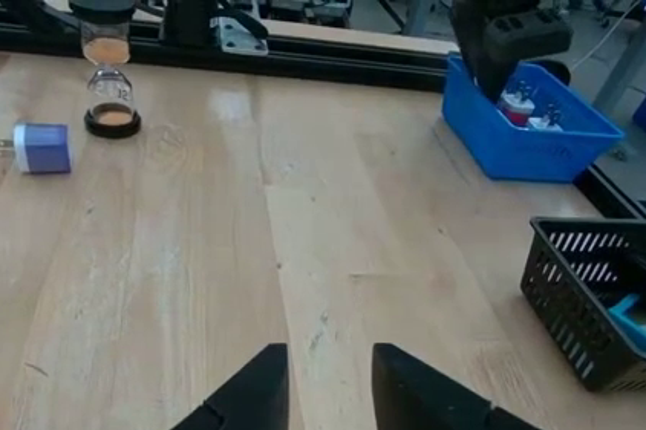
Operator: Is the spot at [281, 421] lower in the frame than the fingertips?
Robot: Yes.
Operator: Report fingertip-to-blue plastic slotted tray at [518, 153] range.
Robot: My estimate: 396 mm.
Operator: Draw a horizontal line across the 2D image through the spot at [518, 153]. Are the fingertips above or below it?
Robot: The fingertips appear below the spot at [518, 153] in the 2D image.
